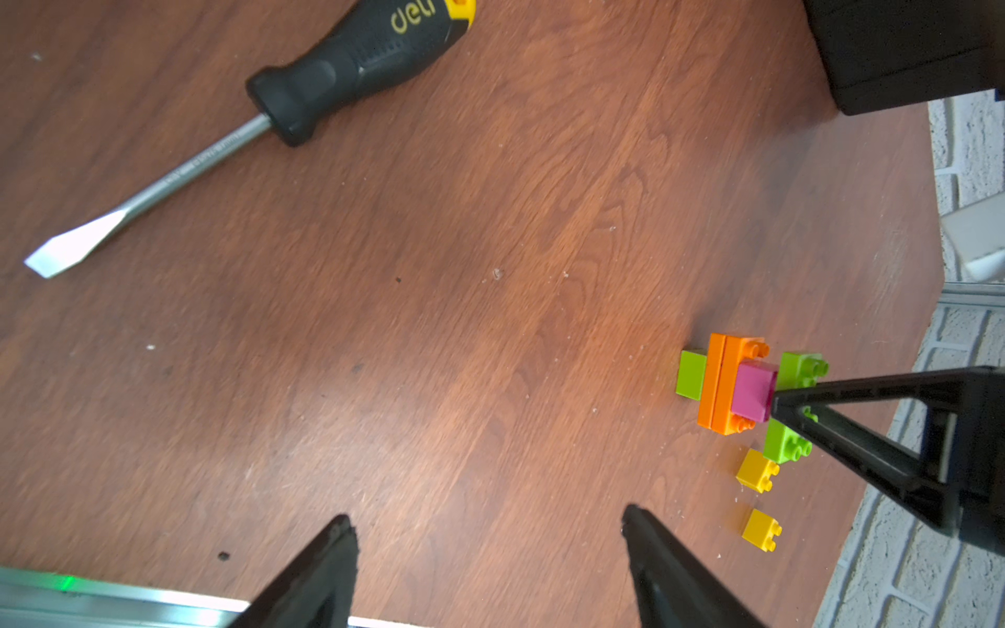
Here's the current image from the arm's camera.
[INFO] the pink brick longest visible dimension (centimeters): 4
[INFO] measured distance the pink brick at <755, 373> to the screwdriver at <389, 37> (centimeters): 27
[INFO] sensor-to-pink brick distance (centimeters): 24
